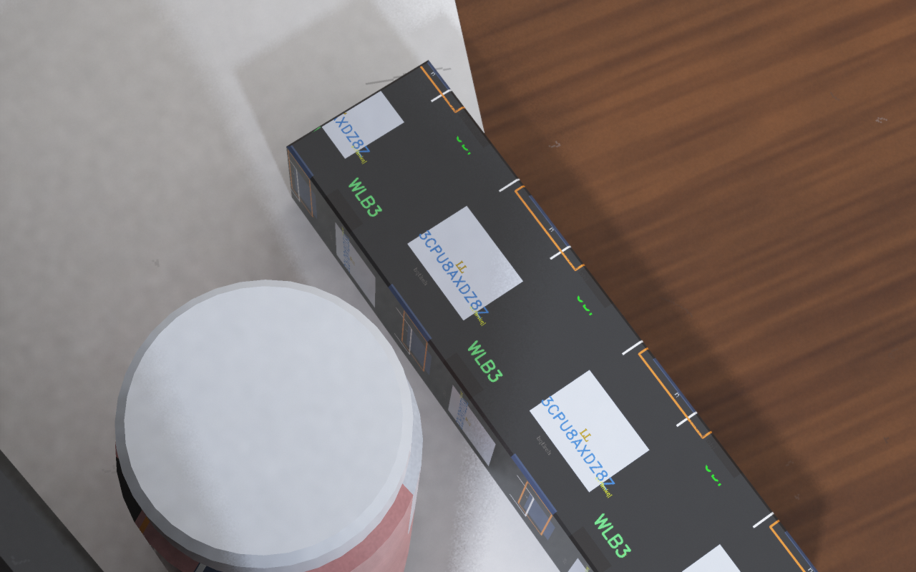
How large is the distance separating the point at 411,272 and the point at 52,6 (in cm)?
14.1

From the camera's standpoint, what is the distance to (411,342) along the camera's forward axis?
16.84 inches

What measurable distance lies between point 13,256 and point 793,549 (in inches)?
8.59

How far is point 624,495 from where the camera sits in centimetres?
39.9

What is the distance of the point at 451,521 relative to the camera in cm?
43.2

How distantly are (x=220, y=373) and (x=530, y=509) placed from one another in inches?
5.03

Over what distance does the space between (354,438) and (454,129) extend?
138 millimetres

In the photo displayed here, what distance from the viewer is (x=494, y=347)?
1.344ft

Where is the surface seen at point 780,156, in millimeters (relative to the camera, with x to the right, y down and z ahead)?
(91, -37, 473)

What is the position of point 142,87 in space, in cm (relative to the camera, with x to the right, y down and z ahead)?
(-8.8, -5.6, 46.7)

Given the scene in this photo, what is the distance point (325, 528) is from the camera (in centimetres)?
30.4

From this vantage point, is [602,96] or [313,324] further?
[602,96]

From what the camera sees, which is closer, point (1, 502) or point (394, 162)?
point (1, 502)

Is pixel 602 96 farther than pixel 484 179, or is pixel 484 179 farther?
pixel 602 96

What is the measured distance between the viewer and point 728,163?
471 mm

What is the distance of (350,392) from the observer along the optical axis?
31.2 cm

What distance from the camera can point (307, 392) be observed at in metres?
0.312
